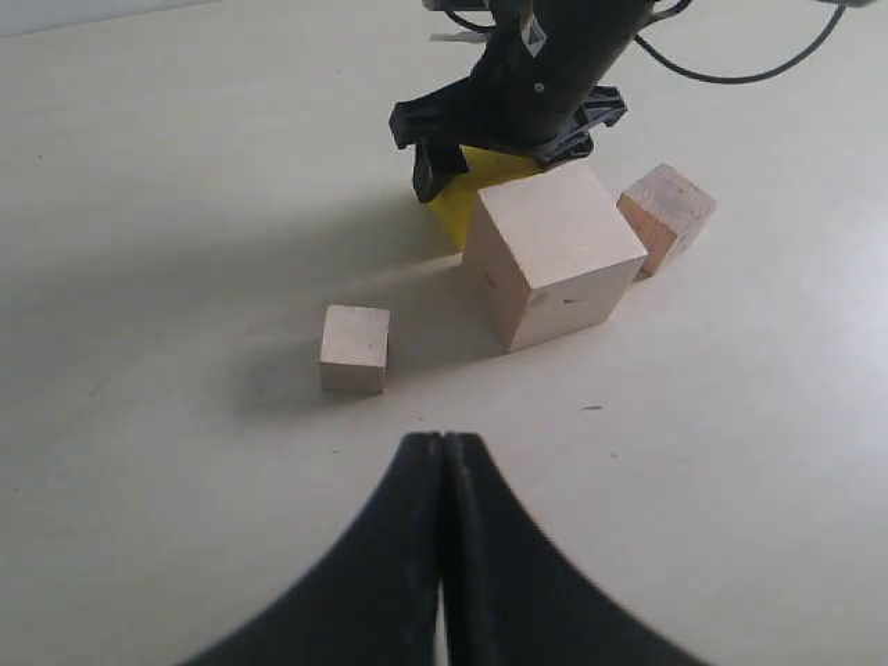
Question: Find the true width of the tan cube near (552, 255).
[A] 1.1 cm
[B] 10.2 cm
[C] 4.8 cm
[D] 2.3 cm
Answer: B

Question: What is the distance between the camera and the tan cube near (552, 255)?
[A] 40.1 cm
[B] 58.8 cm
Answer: A

